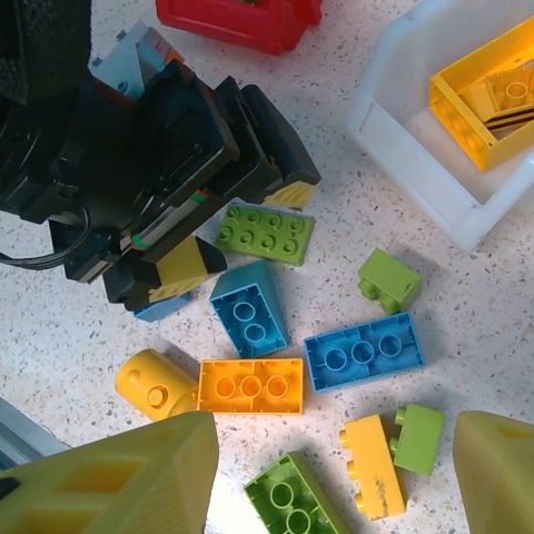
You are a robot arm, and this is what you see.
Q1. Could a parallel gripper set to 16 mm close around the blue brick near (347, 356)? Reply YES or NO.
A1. NO

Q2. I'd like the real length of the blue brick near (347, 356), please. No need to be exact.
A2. That's around 64 mm.

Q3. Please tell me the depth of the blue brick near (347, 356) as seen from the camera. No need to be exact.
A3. Estimated at 251 mm.

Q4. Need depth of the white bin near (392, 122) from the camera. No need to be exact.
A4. It's roughly 264 mm from the lens.

